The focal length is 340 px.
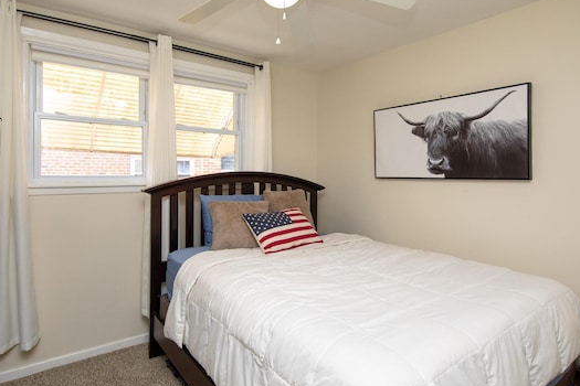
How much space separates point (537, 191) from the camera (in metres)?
2.16

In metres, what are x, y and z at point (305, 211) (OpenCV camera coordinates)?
(0.13, 0.15, 2.90)

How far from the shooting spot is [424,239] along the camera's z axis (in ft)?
9.18

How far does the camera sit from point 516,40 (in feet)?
7.27

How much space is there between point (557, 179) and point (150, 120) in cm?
282

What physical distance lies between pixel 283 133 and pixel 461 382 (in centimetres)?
280

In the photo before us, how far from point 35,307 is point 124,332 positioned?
64 cm

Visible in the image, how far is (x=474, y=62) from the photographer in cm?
244

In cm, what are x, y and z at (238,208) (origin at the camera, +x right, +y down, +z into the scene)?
(-39, 12, 256)

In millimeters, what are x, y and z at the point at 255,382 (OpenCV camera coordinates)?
(-129, 715, 1298)

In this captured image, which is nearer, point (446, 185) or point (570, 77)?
point (570, 77)

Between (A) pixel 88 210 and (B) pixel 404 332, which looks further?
(A) pixel 88 210

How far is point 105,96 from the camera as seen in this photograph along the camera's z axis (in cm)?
257

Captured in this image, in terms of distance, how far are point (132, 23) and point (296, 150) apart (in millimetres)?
1874

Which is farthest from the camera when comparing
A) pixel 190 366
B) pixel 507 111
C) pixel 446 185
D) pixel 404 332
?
pixel 446 185

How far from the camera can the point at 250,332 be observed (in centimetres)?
138

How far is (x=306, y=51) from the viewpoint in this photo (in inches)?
120

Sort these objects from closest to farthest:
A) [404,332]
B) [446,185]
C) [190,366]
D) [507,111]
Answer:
[404,332] → [190,366] → [507,111] → [446,185]

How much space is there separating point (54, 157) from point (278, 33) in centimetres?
190

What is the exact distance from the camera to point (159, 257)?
8.23 feet

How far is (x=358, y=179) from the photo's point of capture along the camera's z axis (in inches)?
131

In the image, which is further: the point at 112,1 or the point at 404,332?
the point at 112,1

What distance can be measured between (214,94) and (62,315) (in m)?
2.12
